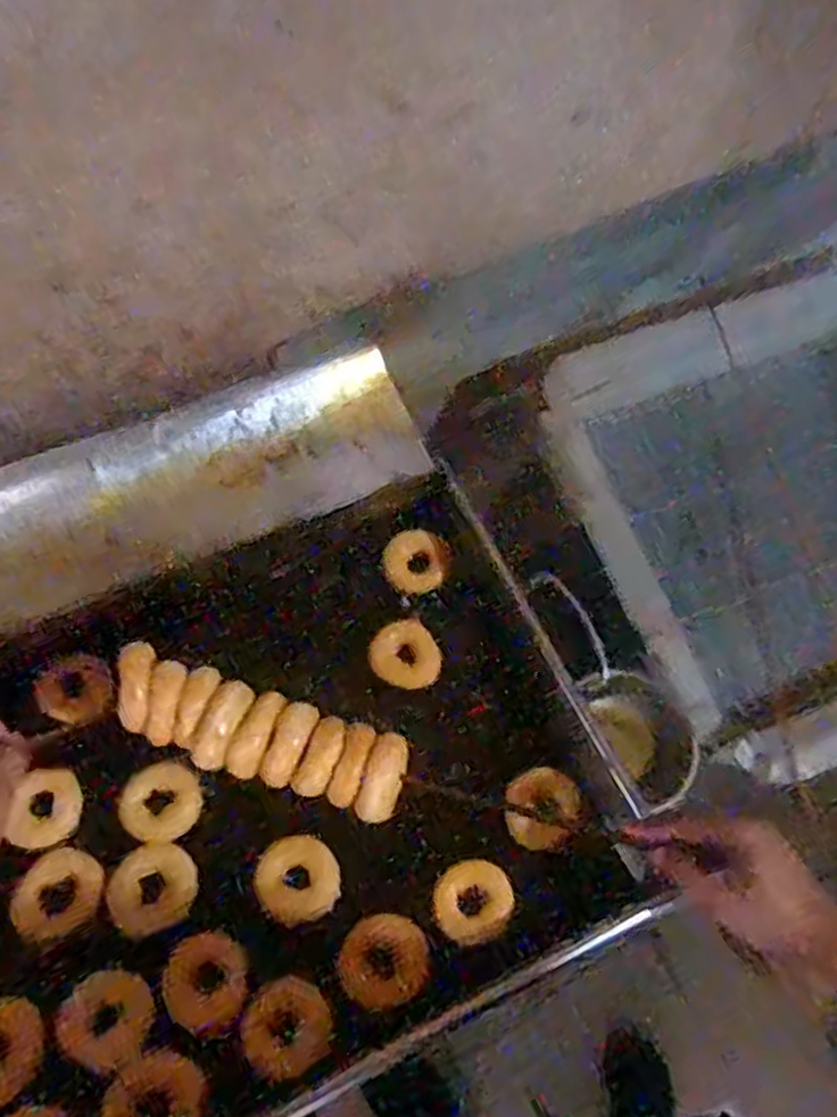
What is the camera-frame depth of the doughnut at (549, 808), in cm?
75.3
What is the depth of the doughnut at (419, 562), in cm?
88.3
